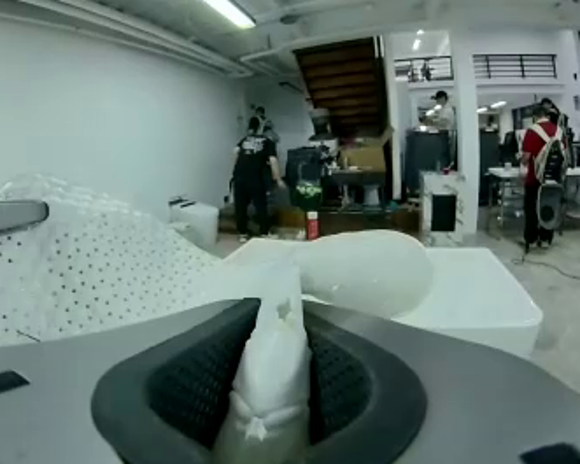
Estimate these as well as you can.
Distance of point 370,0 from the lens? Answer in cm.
Depth: 227.9 cm.
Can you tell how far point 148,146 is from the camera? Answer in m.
Around 2.786 m.
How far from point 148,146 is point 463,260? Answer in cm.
Somewhere around 321.1 cm.
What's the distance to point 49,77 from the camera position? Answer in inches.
Estimated at 61.9 in.
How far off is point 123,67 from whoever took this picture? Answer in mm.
About 2240 mm.
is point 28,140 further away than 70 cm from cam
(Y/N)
Y
